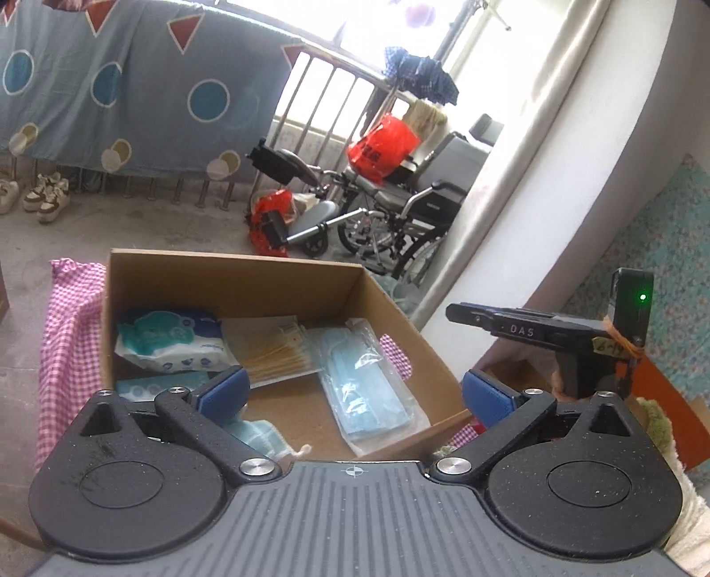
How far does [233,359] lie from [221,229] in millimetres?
1339

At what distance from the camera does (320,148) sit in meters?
1.753

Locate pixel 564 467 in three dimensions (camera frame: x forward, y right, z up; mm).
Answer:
(52, 43, -36)

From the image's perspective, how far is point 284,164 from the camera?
119.2 cm

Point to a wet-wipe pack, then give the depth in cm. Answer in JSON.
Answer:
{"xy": [173, 341], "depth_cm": 31.4}

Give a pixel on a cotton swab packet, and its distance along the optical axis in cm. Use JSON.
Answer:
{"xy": [274, 345], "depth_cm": 41.6}

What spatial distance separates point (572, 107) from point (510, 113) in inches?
10.22

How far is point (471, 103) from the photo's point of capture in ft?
5.652

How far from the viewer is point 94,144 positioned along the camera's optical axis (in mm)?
1055

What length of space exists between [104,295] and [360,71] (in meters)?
1.722

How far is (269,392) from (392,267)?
1.142m

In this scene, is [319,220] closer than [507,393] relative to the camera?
No

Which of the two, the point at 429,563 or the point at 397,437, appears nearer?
the point at 429,563

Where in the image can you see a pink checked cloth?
(66, 328)

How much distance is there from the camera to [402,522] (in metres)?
0.045

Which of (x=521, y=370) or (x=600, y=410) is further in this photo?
(x=521, y=370)

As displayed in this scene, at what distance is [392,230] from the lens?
1.293m

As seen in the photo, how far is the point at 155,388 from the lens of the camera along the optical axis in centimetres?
28.1

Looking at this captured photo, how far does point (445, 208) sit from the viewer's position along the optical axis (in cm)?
133.7

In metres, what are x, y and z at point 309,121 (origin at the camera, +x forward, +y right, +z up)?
(1.611, -0.246, 0.915)

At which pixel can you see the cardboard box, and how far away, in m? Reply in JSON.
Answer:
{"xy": [248, 284], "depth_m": 0.407}
